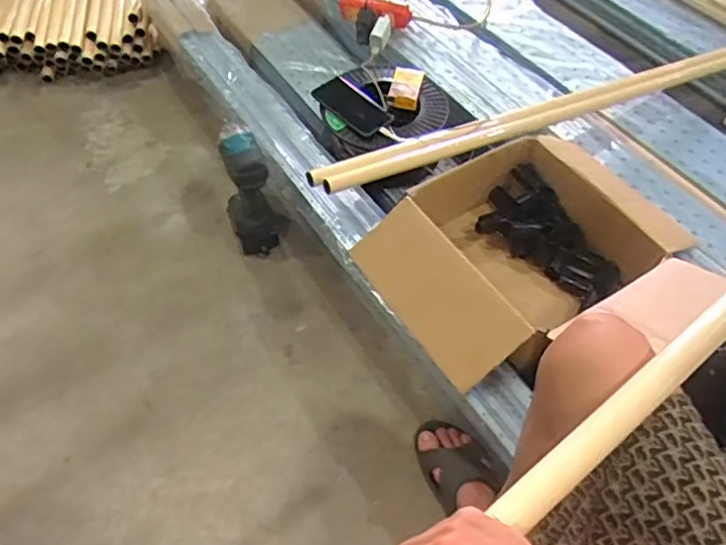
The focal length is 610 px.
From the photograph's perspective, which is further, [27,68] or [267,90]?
[27,68]

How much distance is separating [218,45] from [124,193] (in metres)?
0.366

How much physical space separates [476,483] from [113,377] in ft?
2.047

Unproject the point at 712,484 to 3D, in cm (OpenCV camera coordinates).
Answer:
(25.0, 15.2, 43.9)

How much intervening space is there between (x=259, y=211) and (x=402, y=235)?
11.31 inches

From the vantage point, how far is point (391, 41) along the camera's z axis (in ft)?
4.249

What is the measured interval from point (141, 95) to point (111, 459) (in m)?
0.845

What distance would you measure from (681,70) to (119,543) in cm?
141.5

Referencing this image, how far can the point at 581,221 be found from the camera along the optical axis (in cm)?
104.6

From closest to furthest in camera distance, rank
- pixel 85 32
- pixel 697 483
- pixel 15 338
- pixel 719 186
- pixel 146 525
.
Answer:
1. pixel 697 483
2. pixel 146 525
3. pixel 15 338
4. pixel 719 186
5. pixel 85 32

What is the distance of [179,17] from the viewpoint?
1.327 m

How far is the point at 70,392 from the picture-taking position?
102.6 cm

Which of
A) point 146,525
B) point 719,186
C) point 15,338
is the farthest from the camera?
point 719,186

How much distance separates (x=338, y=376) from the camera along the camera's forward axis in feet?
3.376

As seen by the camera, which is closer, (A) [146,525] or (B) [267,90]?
(A) [146,525]

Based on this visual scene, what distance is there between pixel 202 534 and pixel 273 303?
40.0cm

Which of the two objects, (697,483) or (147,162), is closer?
(697,483)

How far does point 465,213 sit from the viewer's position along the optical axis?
3.773 feet

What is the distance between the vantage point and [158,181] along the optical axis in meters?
1.257

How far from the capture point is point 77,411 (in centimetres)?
100.9

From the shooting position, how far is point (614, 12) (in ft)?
5.172

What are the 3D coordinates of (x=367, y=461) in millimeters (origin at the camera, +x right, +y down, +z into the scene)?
(7, 298, 961)

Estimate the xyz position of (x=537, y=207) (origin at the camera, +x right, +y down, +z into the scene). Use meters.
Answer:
(0.301, -0.112, 1.054)
